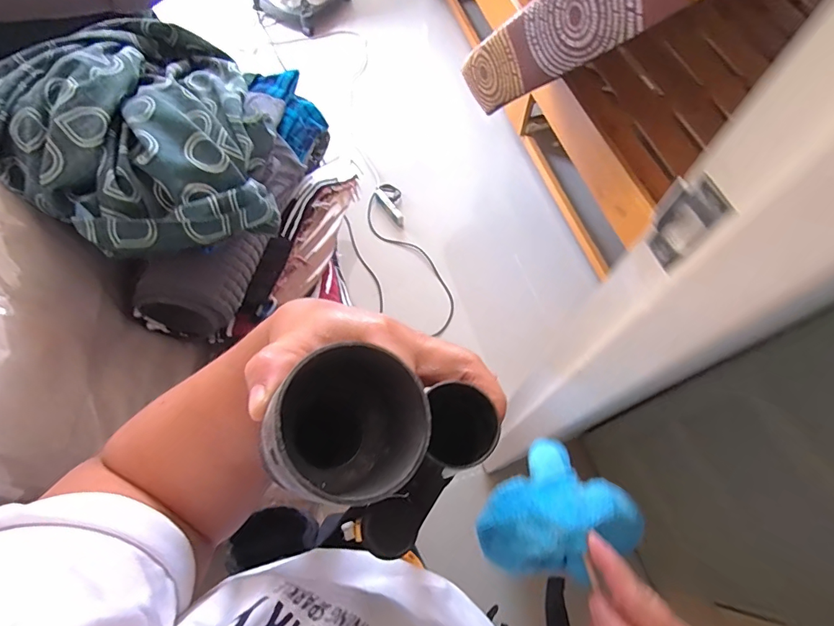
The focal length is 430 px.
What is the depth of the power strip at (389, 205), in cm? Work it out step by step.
Endpoints: (375, 188), (404, 224)
Real size ≈ 15.5 cm
Apparent size = √((404 - 375)² + (224 - 188)²) = 46 px
Depth = focal length · real size / apparent size = 430 · 15.5 / 46 = 144.9 cm
